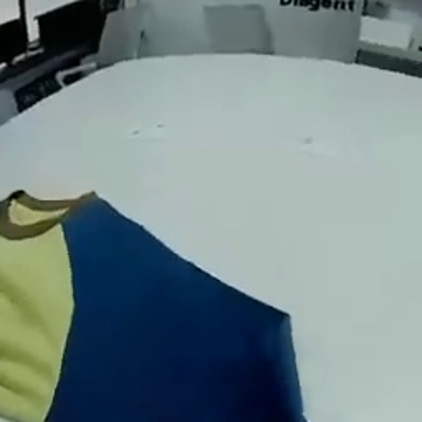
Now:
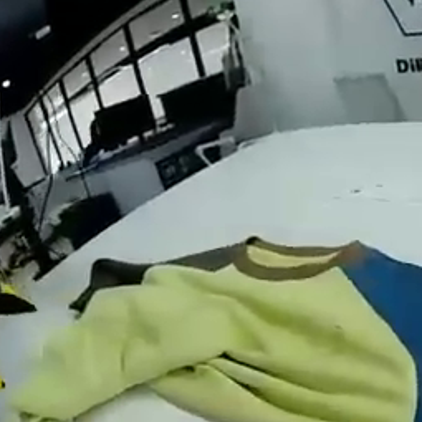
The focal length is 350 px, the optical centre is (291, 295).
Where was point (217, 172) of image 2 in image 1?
[37, 111]
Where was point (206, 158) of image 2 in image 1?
[63, 85]
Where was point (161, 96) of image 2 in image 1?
[38, 18]
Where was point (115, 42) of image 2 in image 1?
out of view
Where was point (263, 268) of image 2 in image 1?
[14, 227]
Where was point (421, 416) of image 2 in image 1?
[61, 388]
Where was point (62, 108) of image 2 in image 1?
out of view
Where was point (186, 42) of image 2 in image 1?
out of view
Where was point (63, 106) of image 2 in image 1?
out of view
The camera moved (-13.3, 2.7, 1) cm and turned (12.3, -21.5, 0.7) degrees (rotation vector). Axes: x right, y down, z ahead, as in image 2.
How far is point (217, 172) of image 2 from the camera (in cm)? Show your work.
In image 1: (37, 111)
Lens distortion: too large to triangulate
Depth: about 76.8 cm
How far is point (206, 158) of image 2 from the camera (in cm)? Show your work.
In image 1: (63, 85)
Lens distortion: too large to triangulate
Depth: about 217.0 cm
